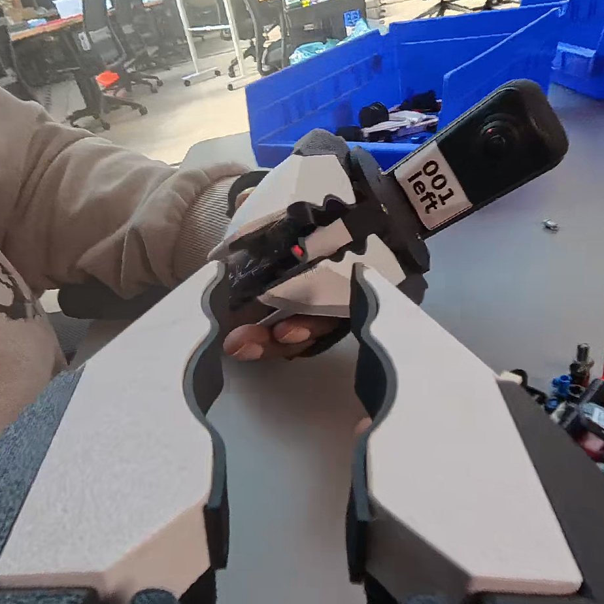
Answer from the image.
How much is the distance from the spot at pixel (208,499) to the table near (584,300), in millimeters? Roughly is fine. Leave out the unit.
298

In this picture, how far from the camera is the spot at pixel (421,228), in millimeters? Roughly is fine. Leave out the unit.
297

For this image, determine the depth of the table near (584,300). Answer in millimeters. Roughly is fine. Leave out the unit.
309

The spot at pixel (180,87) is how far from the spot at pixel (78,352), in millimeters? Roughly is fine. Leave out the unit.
5127

